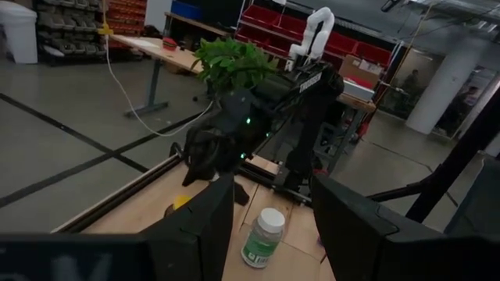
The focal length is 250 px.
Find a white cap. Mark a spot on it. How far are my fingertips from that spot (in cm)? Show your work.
Where the fingertips would meet: pixel (275, 187), depth ~ 11.0 cm
White cap: pixel (271, 218), depth ~ 47.7 cm
Forward = object depth - fingertip depth = 47.7 - 11.0 = 36.7 cm
Right of the fingertips ~ 2.7 cm
Down from the fingertips ~ 12.3 cm
Straight-line distance = sqrt(forward**2 + right**2 + down**2) = sqrt(36.7**2 + 2.7**2 + 12.3**2) = 38.8 cm
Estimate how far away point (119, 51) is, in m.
3.981
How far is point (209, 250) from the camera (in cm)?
6.6
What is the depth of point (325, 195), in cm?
8.9
